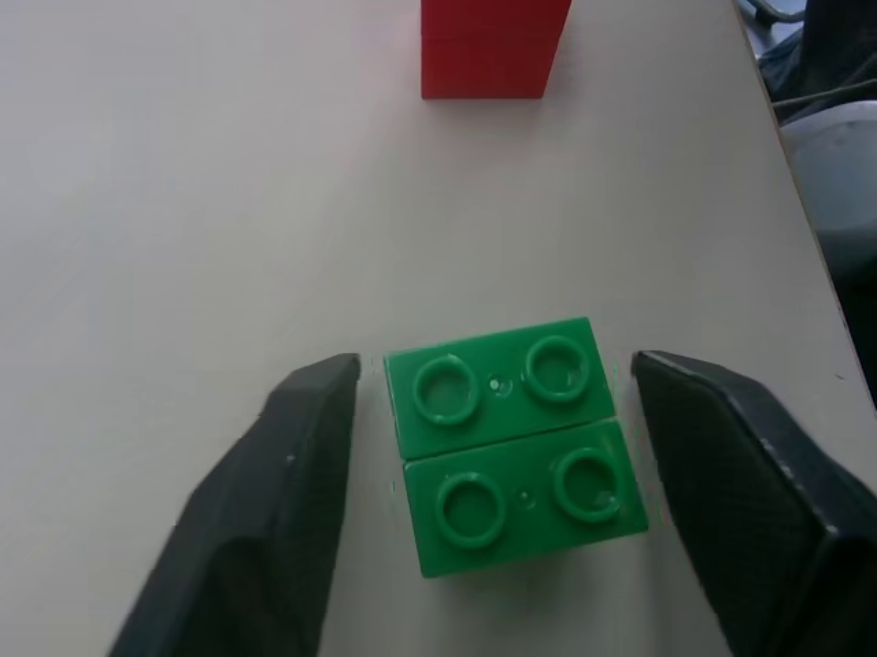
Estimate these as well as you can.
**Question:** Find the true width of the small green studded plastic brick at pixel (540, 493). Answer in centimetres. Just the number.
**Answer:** 1.6

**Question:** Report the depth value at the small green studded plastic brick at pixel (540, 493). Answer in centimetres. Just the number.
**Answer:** 8.0

